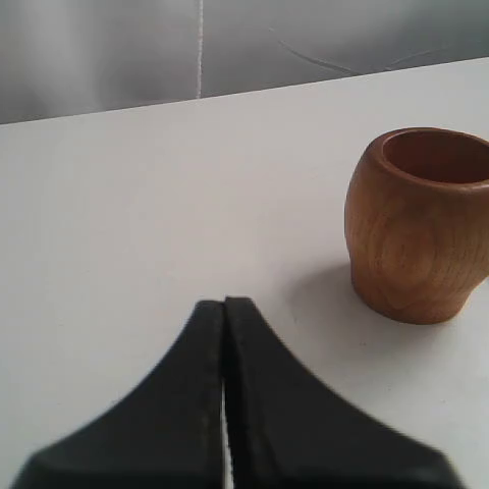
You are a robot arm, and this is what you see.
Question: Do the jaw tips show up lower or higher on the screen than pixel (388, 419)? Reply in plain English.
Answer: In the picture, the jaw tips appear higher than pixel (388, 419).

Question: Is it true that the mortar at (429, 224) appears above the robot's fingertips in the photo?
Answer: Yes.

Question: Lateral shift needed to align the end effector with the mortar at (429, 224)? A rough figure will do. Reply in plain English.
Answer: The lateral shift required before the jaws line up with the mortar at (429, 224) is 11cm to the right.

